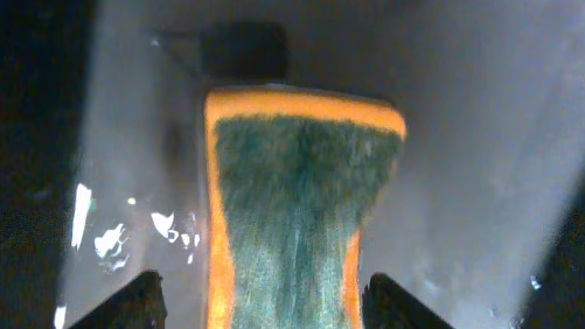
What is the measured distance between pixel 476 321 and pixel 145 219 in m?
0.132

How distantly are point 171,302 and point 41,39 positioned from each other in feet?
0.316

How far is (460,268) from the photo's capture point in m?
0.146

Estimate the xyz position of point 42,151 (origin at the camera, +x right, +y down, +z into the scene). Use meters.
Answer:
(-0.078, -0.004, 0.112)

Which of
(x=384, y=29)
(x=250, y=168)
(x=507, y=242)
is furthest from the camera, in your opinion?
(x=507, y=242)

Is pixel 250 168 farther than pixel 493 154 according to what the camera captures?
No

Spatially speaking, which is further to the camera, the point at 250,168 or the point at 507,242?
the point at 507,242

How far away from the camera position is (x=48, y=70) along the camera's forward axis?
0.106 metres

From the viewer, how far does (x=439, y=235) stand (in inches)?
5.54

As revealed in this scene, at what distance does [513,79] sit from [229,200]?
0.100m

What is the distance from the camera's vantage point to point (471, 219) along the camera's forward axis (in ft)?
0.462

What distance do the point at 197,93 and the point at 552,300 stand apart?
0.149m

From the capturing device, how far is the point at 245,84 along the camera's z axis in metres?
0.116

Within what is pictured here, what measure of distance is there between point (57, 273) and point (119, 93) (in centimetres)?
6.6

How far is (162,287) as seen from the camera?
0.434 ft

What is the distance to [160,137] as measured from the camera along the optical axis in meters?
0.117

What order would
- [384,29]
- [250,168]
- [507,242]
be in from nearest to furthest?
[250,168]
[384,29]
[507,242]

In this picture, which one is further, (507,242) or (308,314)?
(507,242)

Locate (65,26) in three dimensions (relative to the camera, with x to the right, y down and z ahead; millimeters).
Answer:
(-65, -40, 104)

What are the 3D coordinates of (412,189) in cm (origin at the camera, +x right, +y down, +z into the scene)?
(4.1, 0.9, 13.4)

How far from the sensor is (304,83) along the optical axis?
119 millimetres

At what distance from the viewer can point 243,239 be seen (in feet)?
0.321

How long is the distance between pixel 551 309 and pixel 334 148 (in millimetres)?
117
